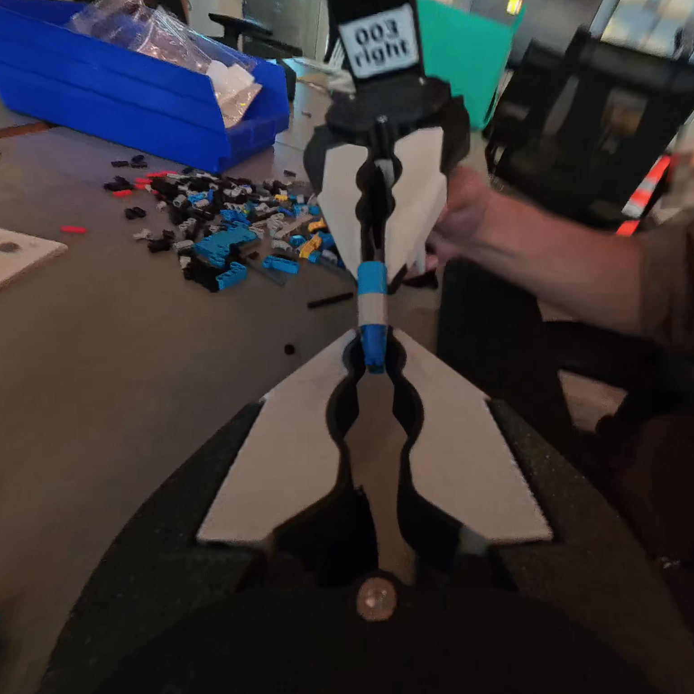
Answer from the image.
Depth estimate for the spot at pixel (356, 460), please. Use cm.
Around 21.2 cm.
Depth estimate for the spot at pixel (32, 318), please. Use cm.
Around 25.5 cm.
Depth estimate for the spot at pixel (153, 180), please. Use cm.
Around 42.8 cm.
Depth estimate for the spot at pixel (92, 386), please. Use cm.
Around 22.4 cm.
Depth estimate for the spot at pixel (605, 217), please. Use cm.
Around 85.4 cm.
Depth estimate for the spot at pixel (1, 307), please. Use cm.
Around 25.8 cm.
